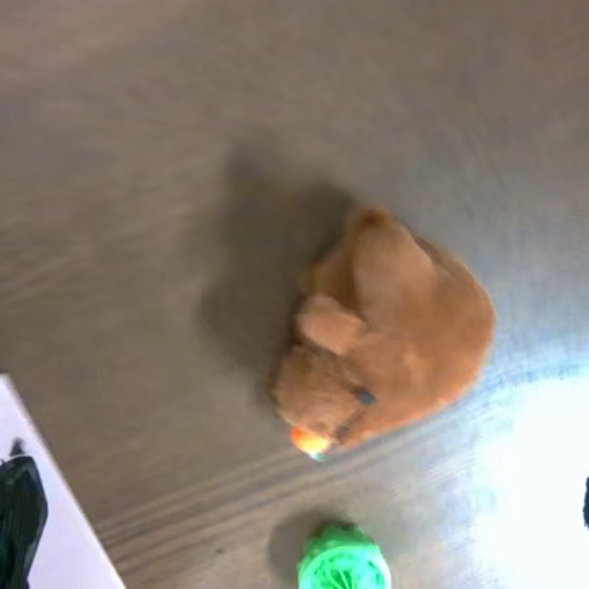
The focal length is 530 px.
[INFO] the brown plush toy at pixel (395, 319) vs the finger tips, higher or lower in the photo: Higher.
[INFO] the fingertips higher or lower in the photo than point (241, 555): Higher.
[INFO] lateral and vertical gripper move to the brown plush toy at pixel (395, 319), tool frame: 4 centimeters right / 3 centimeters down.
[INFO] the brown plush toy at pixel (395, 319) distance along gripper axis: 13 centimeters.
